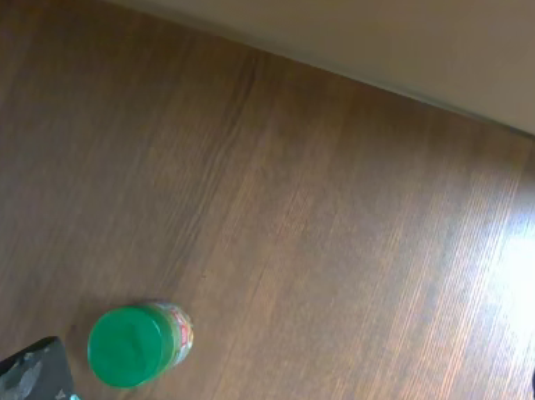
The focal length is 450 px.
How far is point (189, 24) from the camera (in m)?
0.506
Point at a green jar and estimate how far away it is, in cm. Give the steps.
Pixel: (141, 334)
Edge pixels: (132, 306), (147, 381)
Apparent size = sqrt((147 - 132)^2 + (381 - 306)^2) = 76 px
Physical size ≈ 6.2 cm
Depth = focal length * physical size / apparent size = 450 * 6.2 / 76 = 36.7 cm
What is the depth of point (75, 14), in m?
0.520
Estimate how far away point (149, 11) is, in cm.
51.2
